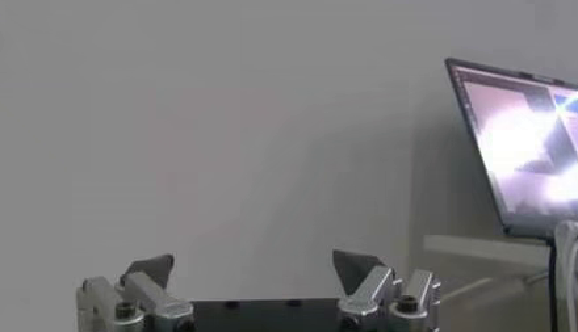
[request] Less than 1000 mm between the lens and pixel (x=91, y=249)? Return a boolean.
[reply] True
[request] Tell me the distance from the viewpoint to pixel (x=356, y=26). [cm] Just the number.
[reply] 64.1
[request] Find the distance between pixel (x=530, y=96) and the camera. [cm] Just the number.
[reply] 67.0
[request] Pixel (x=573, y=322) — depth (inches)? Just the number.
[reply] 14.8
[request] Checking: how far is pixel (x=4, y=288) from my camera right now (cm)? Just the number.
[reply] 45.2
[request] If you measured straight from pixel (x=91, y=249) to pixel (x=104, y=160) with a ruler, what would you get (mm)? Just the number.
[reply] 107
